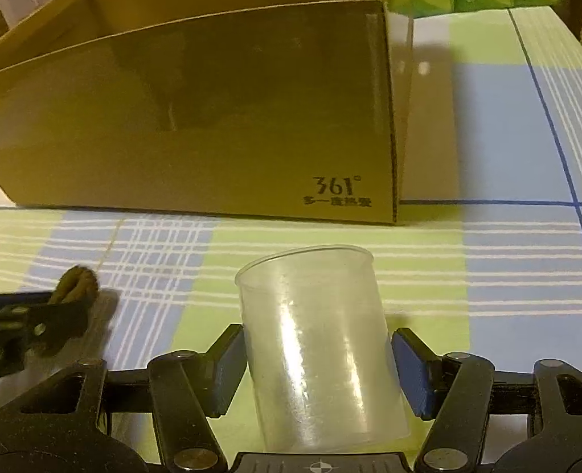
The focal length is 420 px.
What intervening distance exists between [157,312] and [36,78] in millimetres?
153

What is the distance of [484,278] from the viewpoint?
201 millimetres

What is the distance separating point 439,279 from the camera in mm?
207

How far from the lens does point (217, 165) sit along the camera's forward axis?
0.751 feet

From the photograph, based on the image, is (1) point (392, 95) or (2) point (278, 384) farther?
(1) point (392, 95)

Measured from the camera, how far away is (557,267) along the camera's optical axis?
19.4 centimetres

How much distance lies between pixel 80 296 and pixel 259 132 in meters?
0.133

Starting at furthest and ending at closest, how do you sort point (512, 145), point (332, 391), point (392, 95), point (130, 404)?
point (512, 145) → point (392, 95) → point (332, 391) → point (130, 404)

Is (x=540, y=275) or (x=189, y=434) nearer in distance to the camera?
(x=189, y=434)

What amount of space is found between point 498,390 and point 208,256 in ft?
0.632

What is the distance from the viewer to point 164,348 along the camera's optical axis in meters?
0.212

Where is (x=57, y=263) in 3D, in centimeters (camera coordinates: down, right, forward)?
(1.9, -16.7, 27.2)

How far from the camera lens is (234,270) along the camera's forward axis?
0.238 meters

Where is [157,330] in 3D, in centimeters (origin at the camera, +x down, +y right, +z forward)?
(5.1, -7.3, 22.1)

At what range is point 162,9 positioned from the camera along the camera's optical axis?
1.229 ft

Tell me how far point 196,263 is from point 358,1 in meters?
0.168

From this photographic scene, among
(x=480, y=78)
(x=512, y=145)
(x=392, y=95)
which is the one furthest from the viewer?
(x=480, y=78)

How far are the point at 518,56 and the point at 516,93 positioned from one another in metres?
0.071

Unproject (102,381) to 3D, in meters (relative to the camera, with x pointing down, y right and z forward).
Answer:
(0.031, -0.040, 0.081)

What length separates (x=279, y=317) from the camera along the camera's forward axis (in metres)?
0.131

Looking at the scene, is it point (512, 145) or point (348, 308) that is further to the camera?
point (512, 145)

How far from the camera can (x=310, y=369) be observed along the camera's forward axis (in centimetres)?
12.3

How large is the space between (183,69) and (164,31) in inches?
0.84
